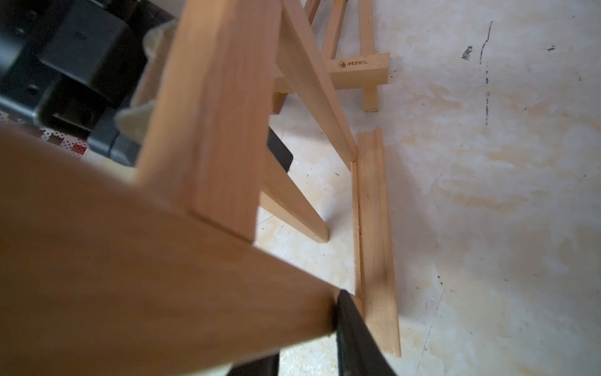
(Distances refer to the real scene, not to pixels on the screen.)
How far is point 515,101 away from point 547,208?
114 mm

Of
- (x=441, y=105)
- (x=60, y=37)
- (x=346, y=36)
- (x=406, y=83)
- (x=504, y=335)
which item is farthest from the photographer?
(x=346, y=36)

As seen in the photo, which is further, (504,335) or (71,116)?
(504,335)

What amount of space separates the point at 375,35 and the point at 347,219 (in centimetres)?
27.4

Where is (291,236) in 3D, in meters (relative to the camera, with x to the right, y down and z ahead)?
(-0.014, 0.062, 0.273)

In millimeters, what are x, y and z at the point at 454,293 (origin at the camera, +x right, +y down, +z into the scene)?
(146, 97, 202)

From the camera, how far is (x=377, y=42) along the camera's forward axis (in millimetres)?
324

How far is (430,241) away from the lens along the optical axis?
22.1 cm

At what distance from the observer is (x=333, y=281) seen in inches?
9.44

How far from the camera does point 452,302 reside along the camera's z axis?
0.200 metres

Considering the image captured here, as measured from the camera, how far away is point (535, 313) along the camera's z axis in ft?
0.589

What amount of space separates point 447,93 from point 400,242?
0.605 feet

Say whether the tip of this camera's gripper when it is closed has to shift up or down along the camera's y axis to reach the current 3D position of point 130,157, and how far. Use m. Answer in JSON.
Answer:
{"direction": "up", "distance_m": 0.062}

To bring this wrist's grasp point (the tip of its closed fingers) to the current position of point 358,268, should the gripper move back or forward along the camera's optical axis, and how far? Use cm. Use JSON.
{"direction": "forward", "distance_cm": 9.4}

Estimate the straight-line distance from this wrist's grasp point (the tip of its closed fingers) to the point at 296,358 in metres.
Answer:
0.182

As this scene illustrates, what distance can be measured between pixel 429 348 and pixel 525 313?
3.36 inches

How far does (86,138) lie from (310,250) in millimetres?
218

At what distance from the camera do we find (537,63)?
0.786 ft

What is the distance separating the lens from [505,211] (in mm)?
208

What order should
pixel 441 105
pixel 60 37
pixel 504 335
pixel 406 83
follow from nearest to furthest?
1. pixel 60 37
2. pixel 504 335
3. pixel 441 105
4. pixel 406 83

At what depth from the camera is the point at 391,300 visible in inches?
6.72

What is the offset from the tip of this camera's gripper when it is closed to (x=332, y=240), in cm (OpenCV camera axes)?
(3.6, 1.1, 15.9)

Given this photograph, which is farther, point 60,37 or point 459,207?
point 459,207

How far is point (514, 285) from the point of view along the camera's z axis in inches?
7.46

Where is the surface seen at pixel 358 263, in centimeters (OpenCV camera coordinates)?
(5.1, 6.6, 18.9)

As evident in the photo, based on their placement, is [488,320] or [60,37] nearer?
[60,37]

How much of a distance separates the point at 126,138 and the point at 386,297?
0.197m
